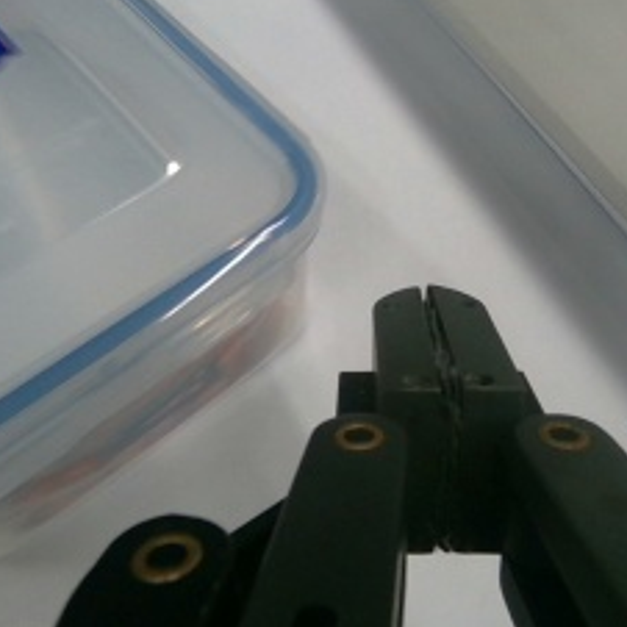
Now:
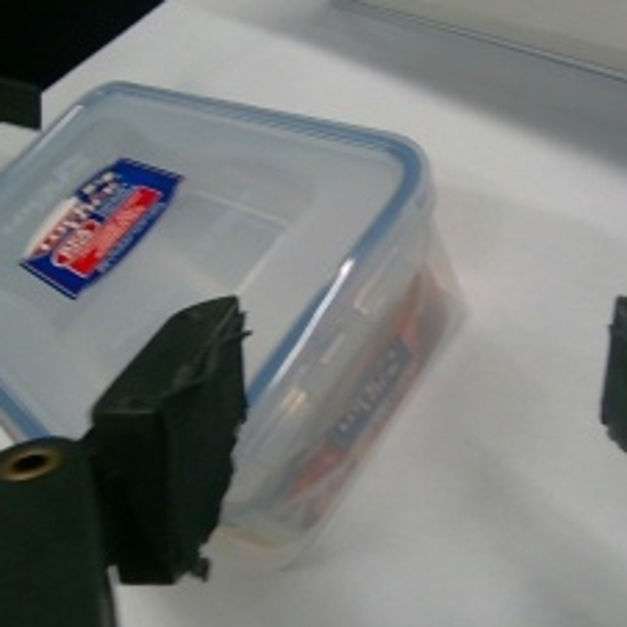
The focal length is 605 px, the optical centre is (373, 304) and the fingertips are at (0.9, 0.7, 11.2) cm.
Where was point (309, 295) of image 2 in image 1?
[129, 300]
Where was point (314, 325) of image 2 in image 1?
[121, 349]
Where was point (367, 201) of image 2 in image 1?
[243, 205]
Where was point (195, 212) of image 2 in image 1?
[14, 108]
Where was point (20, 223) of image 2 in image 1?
out of view
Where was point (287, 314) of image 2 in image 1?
[93, 310]
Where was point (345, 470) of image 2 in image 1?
[97, 477]
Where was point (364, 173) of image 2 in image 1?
[253, 166]
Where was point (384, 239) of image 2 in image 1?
[239, 272]
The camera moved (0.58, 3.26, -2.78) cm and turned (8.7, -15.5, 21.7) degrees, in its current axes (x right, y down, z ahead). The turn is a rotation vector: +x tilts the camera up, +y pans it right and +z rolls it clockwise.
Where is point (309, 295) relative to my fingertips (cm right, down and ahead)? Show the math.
In image 1: (129, 300)
Lens distortion: small
Without the rotation = (129, 300) rotated by (-8.7, 15.5, -21.7) degrees = (330, 445)
Parallax in y = 445 − 295 = 150 px
Pixels from centre = 445 − 304 = 141 px
Depth = (focal length × move down − pixels from centre × move ahead) ÷ parallax = (605 × 3.26 − 141 × (-2.78)) ÷ 150 = (1972.3 − (-391.98)) ÷ 150 = 2364.28 ÷ 150 = 15.8 cm
Right of the camera = (x − centre x) × depth ÷ focal length = (309 − 373) × 15.8 ÷ 605 = -1.7 cm
Down from the camera = (y − centre y) × depth ÷ focal length = (295 − 304) × 15.8 ÷ 605 = -0.2 cm
Offset = (right, down, depth) − fingertips = (-1.7, -0.2, 15.8) − (0.9, 0.7, 11.2) = (-2.6, -0.9, 4.6) cm
Would the fingertips close on that exact spot? no
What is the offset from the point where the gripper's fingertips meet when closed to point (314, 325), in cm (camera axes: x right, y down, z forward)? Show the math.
In image 1: (121, 349)
Lens distortion: small
Without the rotation = (121, 349) rotated by (-8.7, 15.5, -21.7) degrees = (339, 493)
Parallax in y = 493 − 325 = 168 px
Pixels from centre = 493 − 304 = 189 px
Depth = (focal length × move down − pixels from centre × move ahead) ÷ parallax = (605 × 3.26 − 189 × (-2.78)) ÷ 168 = (1972.3 − (-525.42)) ÷ 168 = 2497.72 ÷ 168 = 14.9 cm
Right of the camera = (x − centre x) × depth ÷ focal length = (314 − 373) × 14.9 ÷ 605 = -1.5 cm
Down from the camera = (y − centre y) × depth ÷ focal length = (325 − 304) × 14.9 ÷ 605 = 0.5 cm
Offset = (right, down, depth) − fingertips = (-1.5, 0.5, 14.9) − (0.9, 0.7, 11.2) = (-2.4, -0.2, 3.7) cm
Would the fingertips close on that exact spot? no
